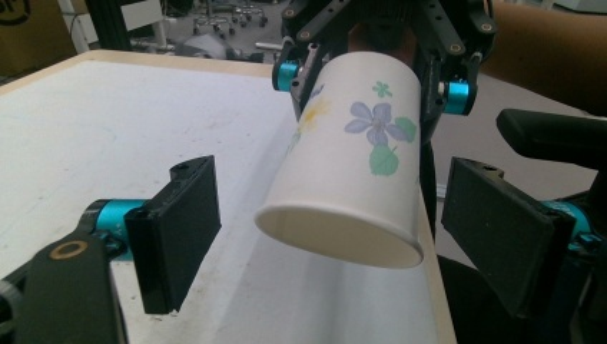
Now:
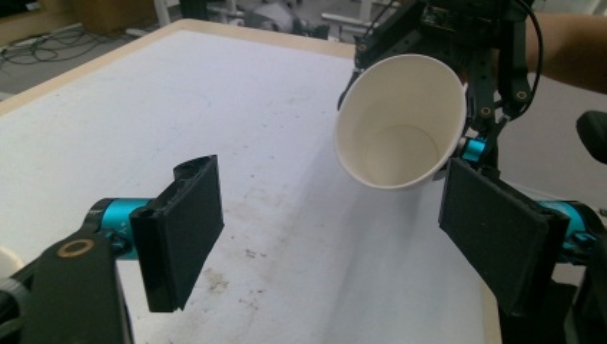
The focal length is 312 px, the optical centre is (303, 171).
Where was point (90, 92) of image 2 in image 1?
out of view
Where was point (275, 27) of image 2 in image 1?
[208, 58]
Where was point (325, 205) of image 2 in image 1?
[251, 239]
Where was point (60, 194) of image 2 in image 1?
out of view
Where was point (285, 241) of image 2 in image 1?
[202, 291]
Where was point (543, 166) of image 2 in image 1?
hidden
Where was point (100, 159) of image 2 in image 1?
out of view
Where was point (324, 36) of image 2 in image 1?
[259, 64]
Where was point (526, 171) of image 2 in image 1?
hidden
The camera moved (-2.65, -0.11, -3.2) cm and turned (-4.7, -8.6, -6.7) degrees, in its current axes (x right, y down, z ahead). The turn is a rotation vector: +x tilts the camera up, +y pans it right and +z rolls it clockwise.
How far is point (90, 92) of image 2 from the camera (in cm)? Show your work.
Same point in image 1: out of view, so can't triangulate
Depth: about 39.1 cm
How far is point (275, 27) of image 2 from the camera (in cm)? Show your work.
Same point in image 1: (208, 58)
Lens distortion: small
Corrected for the turn = (208, 58) rotated by (4.7, 8.6, 6.7) degrees = (270, 24)
Disparity in x = 270 - 275 = -5 px, too small to triangulate
Depth: about 184.6 cm
